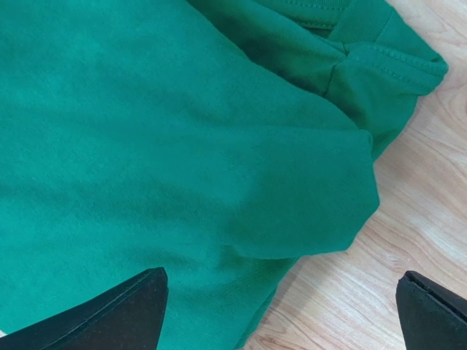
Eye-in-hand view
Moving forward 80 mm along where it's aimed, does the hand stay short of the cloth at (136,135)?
Nope
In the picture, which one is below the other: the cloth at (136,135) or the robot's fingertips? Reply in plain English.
In the picture, the robot's fingertips are below the cloth at (136,135).
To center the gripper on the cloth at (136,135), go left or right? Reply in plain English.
To bring the tool in line with the cloth at (136,135), nudge it left.
